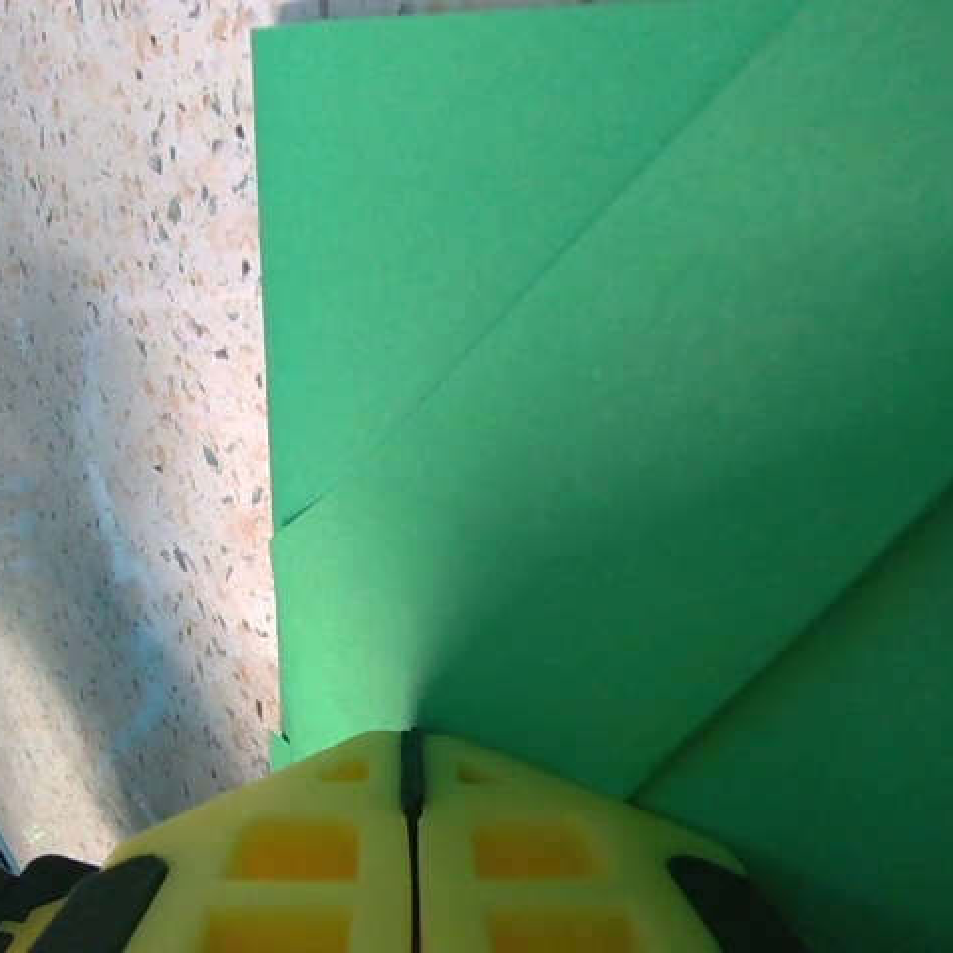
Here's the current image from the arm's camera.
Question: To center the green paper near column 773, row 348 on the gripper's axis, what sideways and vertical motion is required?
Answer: Right by 0.024 meters; up by 0.057 meters.

